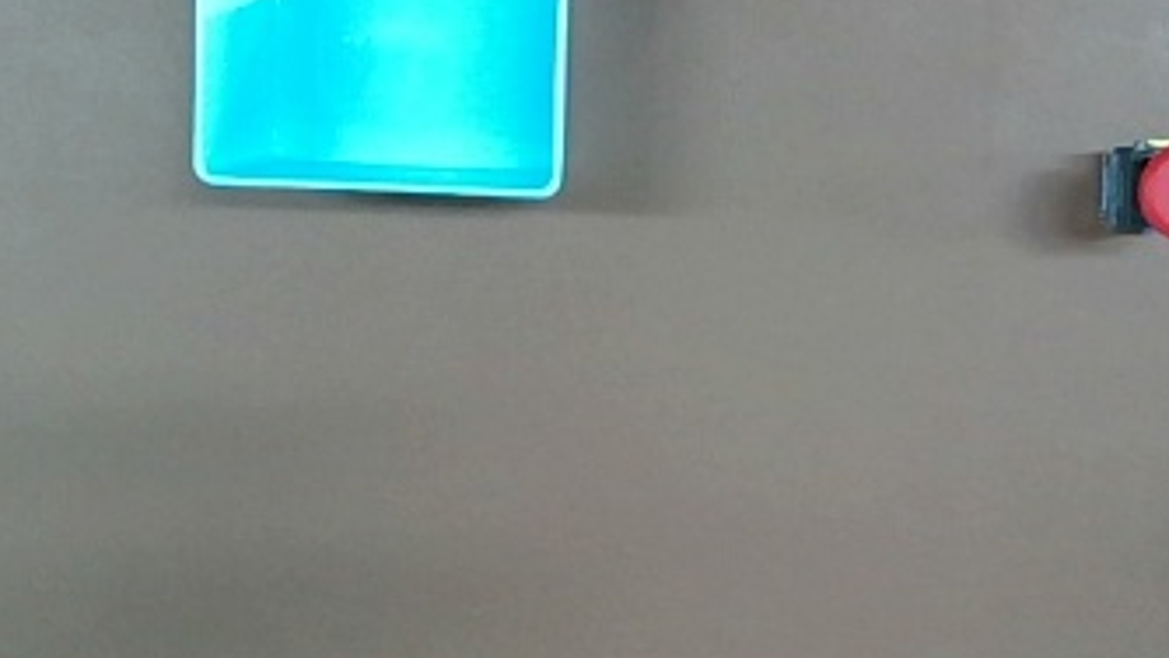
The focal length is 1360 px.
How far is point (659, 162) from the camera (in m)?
0.60
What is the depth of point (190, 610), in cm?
61.4
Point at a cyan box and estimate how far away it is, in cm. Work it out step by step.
Pixel: (386, 54)
Edge pixels: (195, 45), (566, 61)
Apparent size = √((566 − 195)² + (61 − 45)²) = 371 px
True size ≈ 15.3 cm
Distance from the camera = focal length × true size / apparent size = 1360 × 15.3 / 371 = 56.1 cm
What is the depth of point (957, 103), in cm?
60.8
